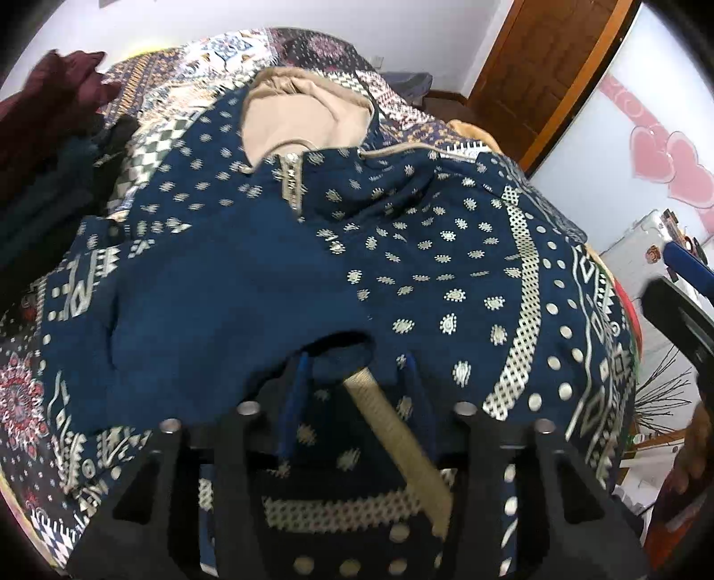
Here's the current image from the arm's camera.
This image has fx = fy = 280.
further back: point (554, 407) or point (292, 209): point (292, 209)
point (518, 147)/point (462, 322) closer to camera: point (462, 322)
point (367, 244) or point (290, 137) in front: point (367, 244)
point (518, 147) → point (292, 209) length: 191.1 centimeters
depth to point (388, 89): 45.5 centimeters
